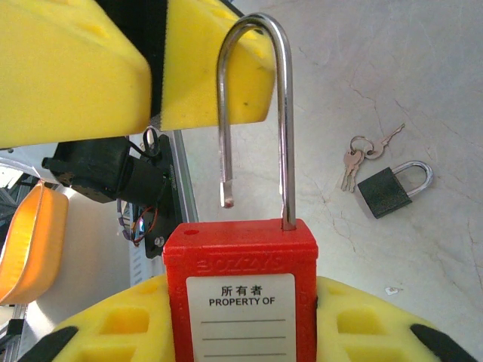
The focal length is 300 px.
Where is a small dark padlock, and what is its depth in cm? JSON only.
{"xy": [385, 195], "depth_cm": 22.4}
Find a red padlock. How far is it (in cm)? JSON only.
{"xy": [242, 286], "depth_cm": 7.2}
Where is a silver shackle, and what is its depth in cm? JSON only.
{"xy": [259, 20], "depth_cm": 7.7}
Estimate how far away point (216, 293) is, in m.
0.073
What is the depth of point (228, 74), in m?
0.091
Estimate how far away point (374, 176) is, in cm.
23.5
